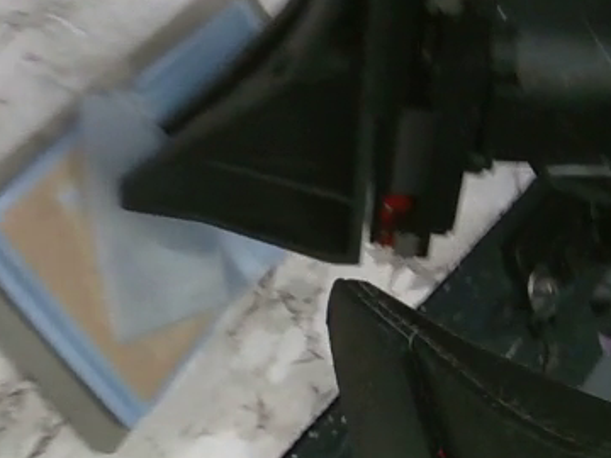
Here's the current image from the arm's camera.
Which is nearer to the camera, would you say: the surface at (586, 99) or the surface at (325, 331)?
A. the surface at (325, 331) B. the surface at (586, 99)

B

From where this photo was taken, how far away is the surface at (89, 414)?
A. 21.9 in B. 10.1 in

B

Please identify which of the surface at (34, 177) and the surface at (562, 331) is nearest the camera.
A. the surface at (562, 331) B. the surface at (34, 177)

B

